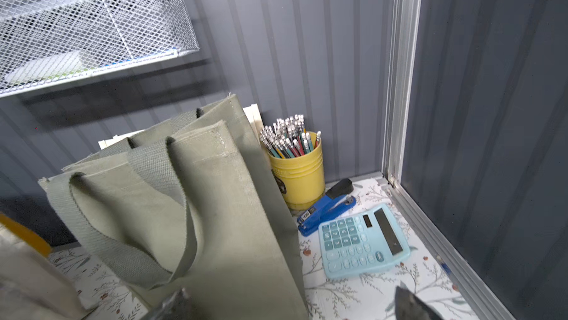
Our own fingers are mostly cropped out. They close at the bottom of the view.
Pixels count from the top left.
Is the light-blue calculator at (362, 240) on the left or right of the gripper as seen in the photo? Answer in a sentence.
The light-blue calculator at (362, 240) is positioned to the gripper's right.
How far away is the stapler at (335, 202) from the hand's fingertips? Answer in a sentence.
From the fingertips, the distance to the stapler at (335, 202) comes to 38.4 cm.
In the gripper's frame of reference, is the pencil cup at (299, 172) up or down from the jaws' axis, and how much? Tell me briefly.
Move 8.7 cm down.
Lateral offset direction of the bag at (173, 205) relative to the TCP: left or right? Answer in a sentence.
The side of the gripper that the bag at (173, 205) is on is the left.
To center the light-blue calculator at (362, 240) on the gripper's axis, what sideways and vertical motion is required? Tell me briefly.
Shift 12.7 cm right and 18.6 cm down.
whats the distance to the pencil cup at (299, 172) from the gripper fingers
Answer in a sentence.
The Euclidean distance from the gripper fingertips to the pencil cup at (299, 172) is 33.3 cm.
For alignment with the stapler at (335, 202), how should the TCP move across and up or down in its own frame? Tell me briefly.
Move 8.8 cm right and 16.3 cm down.
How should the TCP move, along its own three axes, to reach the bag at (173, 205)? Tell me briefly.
Shift 12.8 cm left, 3.3 cm down and 12.4 cm forward.
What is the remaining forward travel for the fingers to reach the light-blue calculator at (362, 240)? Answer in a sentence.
Only counting the approach direction, the light-blue calculator at (362, 240) is forward of the fingertip plane by 24.8 cm.
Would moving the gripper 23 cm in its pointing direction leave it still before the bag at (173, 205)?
no
